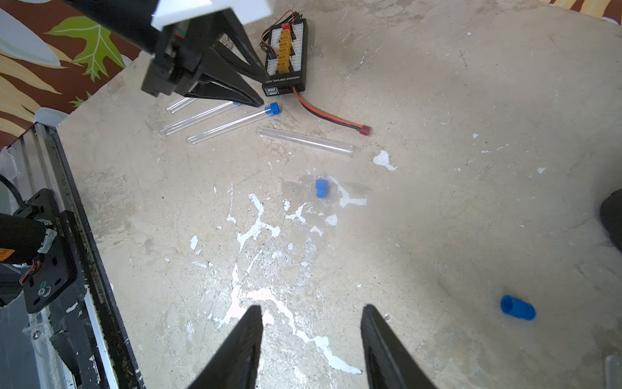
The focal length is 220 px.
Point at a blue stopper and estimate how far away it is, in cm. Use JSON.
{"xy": [515, 307], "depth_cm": 19.1}
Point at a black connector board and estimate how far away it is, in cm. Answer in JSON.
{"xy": [282, 83], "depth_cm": 34.0}
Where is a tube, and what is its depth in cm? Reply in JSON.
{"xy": [344, 149], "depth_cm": 29.7}
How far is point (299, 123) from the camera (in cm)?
32.8
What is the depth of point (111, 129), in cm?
42.2
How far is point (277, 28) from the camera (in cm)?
38.8
